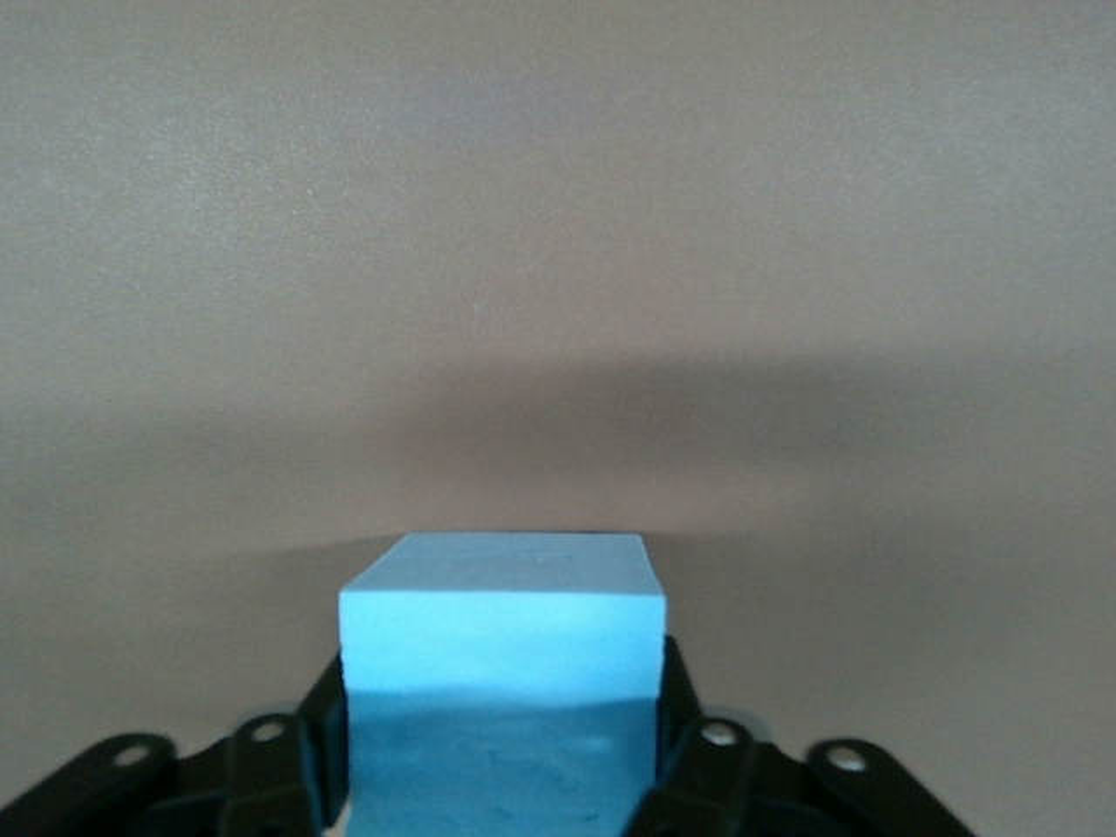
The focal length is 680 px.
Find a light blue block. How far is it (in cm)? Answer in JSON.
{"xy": [501, 653], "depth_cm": 13.3}
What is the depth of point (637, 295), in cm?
17.3
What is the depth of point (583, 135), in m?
0.17
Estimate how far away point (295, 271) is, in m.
0.17
